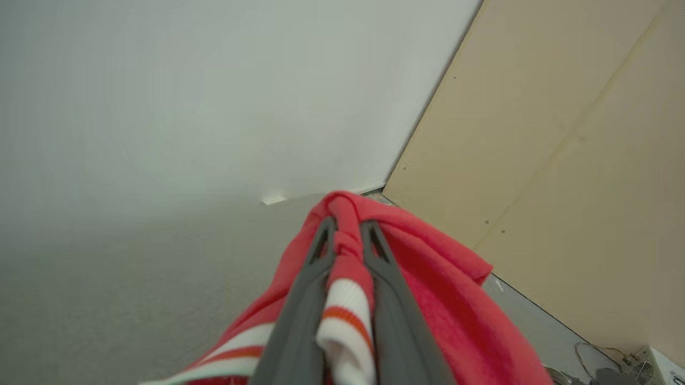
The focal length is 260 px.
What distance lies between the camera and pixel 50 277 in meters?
0.285

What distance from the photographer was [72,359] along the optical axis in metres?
0.233

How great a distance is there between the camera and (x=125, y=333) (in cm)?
27.0

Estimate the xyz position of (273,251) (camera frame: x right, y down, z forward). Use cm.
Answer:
(-11.6, 11.2, 44.3)

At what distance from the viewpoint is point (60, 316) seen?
0.871ft

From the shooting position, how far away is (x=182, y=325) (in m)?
0.296

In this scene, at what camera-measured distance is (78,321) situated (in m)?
0.266

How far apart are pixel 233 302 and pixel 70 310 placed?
0.175 metres

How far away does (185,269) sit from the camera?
37.2 cm

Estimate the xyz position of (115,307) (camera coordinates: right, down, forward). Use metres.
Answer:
(-0.264, 0.143, 0.294)

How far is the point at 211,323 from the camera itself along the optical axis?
308 millimetres

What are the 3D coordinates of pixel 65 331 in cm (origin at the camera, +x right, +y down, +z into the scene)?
(-28.7, 15.2, 25.3)

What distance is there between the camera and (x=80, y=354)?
239 millimetres
